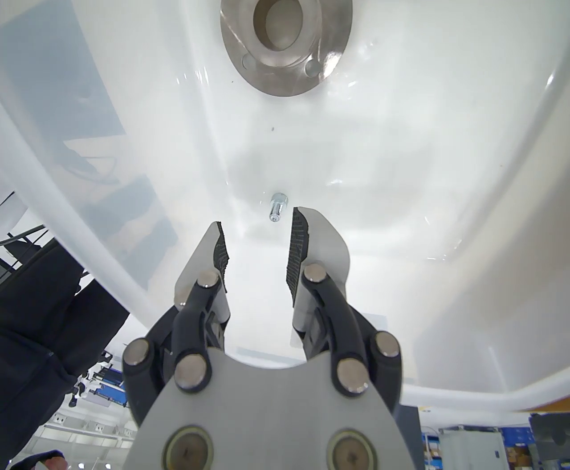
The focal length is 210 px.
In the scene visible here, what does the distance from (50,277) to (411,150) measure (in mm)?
934

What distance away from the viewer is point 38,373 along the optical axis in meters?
0.51

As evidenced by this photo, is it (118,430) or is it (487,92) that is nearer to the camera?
(487,92)

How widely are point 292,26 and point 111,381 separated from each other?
592.3 cm

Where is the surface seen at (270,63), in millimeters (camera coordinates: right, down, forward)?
(-2, -71, 91)

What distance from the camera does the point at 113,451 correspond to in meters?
3.64

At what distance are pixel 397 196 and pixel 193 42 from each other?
0.15m

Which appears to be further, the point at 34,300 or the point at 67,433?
the point at 67,433

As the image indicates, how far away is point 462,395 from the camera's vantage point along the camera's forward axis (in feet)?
0.35

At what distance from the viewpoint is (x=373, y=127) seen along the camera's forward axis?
0.12 metres

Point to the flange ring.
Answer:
[327, 36]

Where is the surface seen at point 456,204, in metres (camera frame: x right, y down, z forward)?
(0.120, -0.015, 0.134)

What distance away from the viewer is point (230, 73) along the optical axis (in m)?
0.11

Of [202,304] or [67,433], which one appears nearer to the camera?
[202,304]

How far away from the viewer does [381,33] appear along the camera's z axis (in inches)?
3.49

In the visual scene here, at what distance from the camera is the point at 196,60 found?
0.11 metres

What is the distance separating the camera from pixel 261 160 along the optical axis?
0.14 m

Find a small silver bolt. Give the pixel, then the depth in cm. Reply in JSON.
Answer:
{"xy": [278, 206], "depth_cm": 16.0}

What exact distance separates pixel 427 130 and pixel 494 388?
14.5 centimetres
